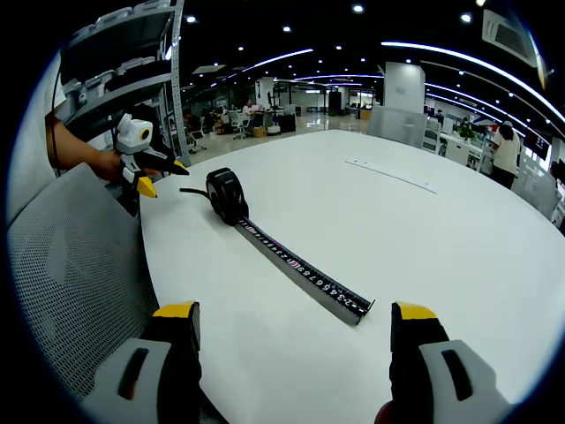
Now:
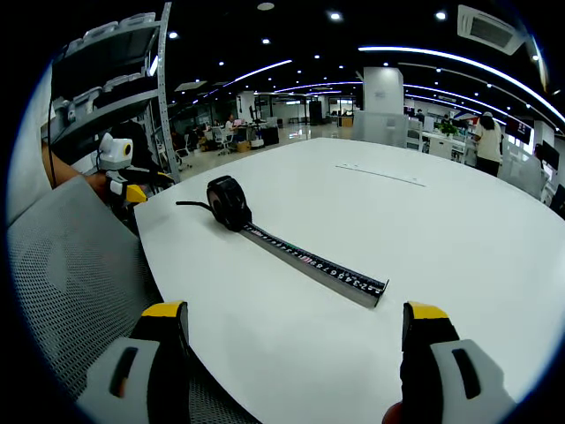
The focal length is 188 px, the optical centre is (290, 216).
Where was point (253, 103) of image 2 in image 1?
[272, 90]
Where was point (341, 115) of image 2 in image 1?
[360, 108]
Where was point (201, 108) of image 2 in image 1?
[219, 91]
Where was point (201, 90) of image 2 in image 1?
[220, 74]
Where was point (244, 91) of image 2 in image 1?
[264, 77]
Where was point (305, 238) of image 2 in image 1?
[299, 239]
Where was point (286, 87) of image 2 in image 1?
[306, 75]
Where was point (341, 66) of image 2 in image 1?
[363, 59]
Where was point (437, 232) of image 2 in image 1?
[441, 247]
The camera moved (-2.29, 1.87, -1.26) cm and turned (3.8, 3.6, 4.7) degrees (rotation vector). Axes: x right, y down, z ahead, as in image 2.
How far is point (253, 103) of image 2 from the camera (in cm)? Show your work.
Same point in image 1: (272, 90)
Lens distortion: too large to triangulate
Depth: about 557.2 cm
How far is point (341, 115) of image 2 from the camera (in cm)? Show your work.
Same point in image 1: (360, 108)
Lens distortion: too large to triangulate
Depth: about 549.0 cm
